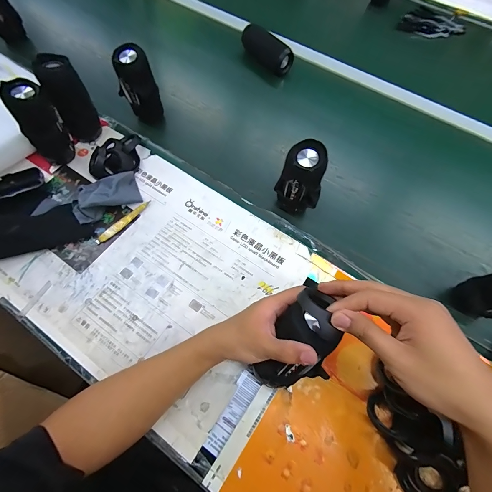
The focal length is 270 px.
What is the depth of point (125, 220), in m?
0.496
